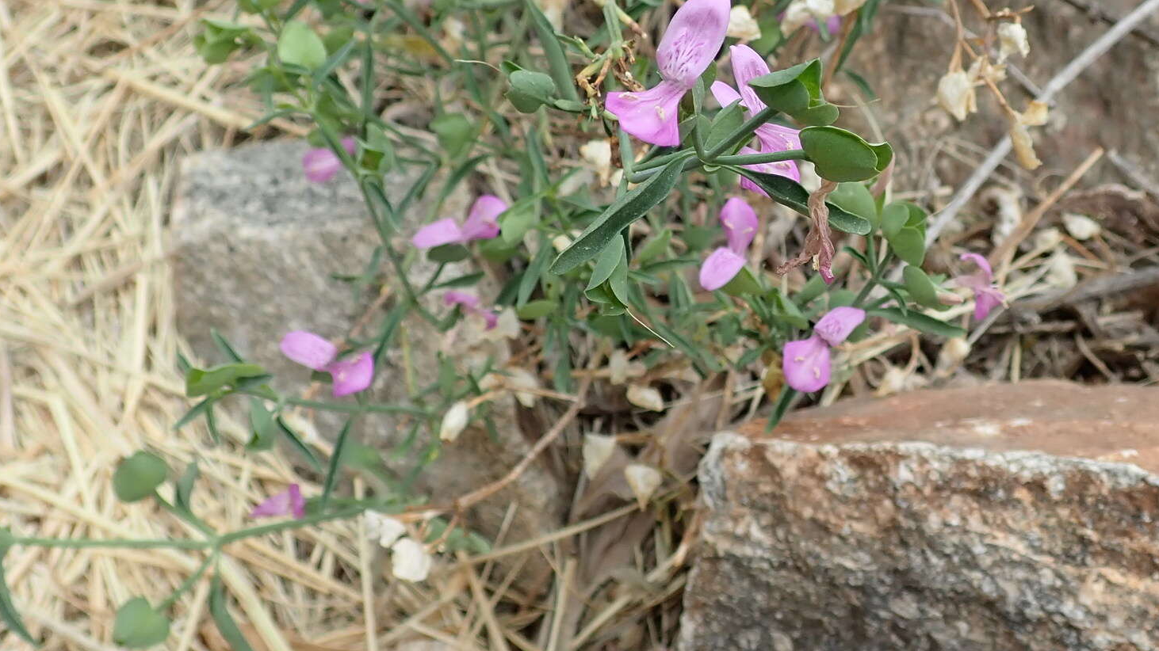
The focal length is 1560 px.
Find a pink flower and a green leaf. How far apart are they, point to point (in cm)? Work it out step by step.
Pink flower: at (675, 70), depth ≈ 21.8 cm
Green leaf: at (618, 218), depth ≈ 20.8 cm
Gap across the image ≈ 2.2 cm
Depth gap = 21.8 - 20.8 = 1.0 cm
Straight-line distance = √(gap across the image² + depth gap²) = √(2.2² + 1.0²) = 2.4 cm
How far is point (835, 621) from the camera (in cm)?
30.0
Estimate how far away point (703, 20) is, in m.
0.21
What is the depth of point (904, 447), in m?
0.30
